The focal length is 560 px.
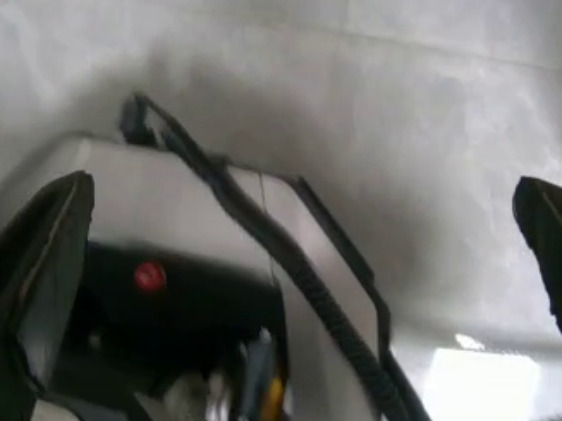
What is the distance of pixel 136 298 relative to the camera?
540 millimetres

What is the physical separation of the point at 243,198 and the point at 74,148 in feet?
0.58

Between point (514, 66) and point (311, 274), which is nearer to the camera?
point (311, 274)

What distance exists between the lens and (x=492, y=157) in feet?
2.31

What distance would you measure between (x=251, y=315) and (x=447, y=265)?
31.5cm

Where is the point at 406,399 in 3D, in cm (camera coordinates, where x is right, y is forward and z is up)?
(11.3, 51.0, -17.0)

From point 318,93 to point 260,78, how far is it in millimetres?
83

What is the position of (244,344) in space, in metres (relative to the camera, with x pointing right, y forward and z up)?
(-0.033, 0.520, -0.124)

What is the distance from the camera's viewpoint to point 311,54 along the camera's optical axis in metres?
0.74

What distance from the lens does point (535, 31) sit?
689 millimetres

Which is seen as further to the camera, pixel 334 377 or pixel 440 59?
pixel 440 59

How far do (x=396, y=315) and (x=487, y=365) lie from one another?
0.13m

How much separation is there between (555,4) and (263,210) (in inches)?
18.29

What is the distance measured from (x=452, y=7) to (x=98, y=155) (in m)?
0.47

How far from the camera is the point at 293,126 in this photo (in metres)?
0.75

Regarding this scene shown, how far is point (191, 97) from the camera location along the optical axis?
2.554 ft

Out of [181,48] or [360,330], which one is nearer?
[360,330]

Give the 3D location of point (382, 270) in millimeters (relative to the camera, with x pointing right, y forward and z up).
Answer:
(132, 738, -78)

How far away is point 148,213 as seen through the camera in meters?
0.52

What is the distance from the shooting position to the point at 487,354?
715 millimetres

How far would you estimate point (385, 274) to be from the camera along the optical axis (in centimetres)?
73.7
